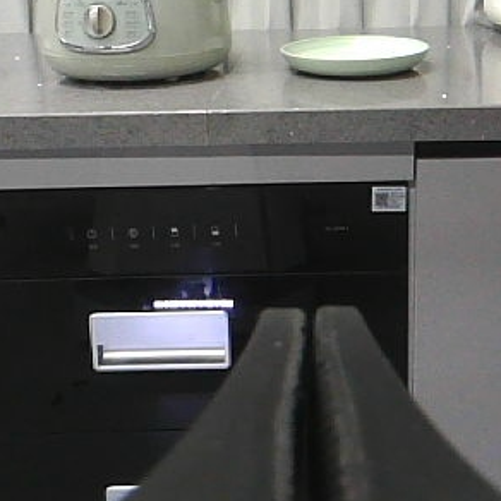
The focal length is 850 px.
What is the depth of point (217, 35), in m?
1.079
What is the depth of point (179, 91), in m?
1.011
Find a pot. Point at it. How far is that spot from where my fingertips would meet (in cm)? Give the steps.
Where the fingertips would meet: pixel (310, 371), depth ≈ 12.0 cm
Pot: pixel (103, 26), depth ≈ 99.4 cm
Forward = object depth − fingertip depth = 99.4 − 12.0 = 87.4 cm
Right of the fingertips ≈ -24.1 cm
Down from the fingertips ≈ -18.6 cm
Straight-line distance = √(forward² + right² + down²) = √(87.4² + (-24.1)² + (-18.6)²) = 92.6 cm
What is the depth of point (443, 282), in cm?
98.0
